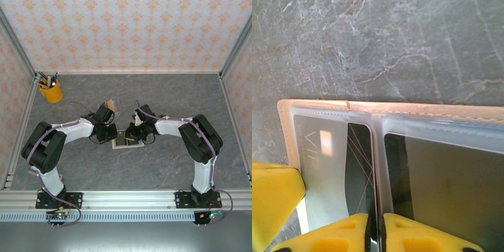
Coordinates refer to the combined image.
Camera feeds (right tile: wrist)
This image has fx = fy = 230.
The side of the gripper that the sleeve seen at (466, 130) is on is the right.
